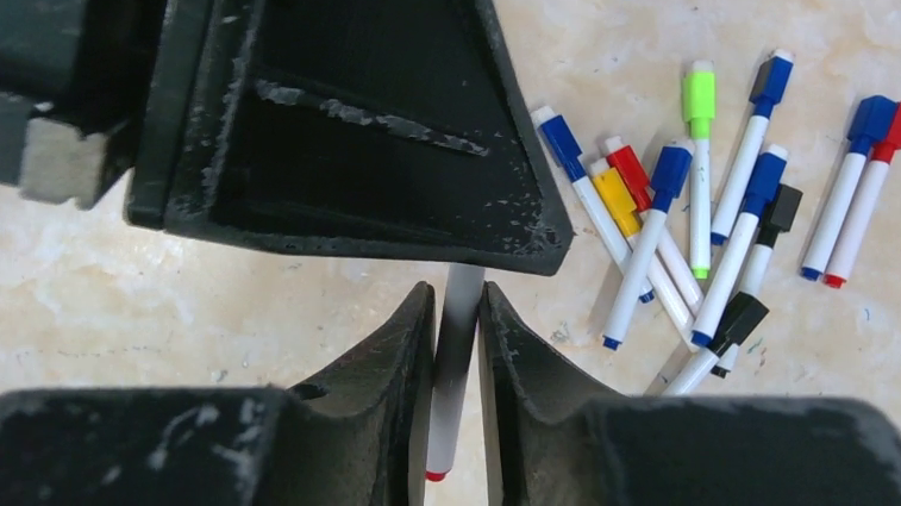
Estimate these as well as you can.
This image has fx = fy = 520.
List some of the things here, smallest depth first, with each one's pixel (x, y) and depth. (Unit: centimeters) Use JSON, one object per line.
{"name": "blue marker", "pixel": [668, 180], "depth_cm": 25.2}
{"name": "yellow marker", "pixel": [606, 180], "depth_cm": 25.7}
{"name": "blue marker", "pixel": [763, 186], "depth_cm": 26.2}
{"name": "green marker", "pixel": [699, 86], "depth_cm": 26.5}
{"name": "blue marker", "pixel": [773, 77], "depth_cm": 26.7}
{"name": "blue marker", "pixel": [874, 116], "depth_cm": 26.7}

